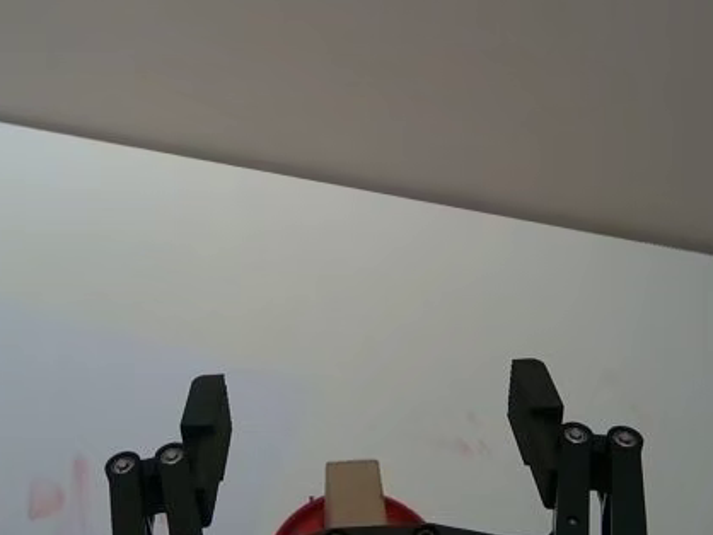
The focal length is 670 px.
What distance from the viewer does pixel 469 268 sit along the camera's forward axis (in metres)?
0.385

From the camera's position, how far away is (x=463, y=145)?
412 millimetres

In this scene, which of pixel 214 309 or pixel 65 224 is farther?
pixel 65 224

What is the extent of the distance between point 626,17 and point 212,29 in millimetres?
240

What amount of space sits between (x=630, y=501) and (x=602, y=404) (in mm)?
188

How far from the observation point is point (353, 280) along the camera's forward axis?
0.371 meters

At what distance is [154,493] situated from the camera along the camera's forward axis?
15.0 centimetres

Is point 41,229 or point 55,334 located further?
point 41,229

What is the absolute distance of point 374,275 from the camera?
374 mm

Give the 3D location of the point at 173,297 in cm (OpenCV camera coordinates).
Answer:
(-9.5, 1.5, 34.9)

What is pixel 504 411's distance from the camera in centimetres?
31.4

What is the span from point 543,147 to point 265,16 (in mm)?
185

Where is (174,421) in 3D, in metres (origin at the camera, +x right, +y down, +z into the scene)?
(-0.078, 0.066, 0.293)

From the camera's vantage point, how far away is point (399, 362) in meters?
0.330

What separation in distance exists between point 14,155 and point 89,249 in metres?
0.124

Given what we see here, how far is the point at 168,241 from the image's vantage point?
381 mm

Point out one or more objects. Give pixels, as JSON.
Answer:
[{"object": "stamp", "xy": [355, 494]}]

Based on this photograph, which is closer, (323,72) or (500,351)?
(500,351)
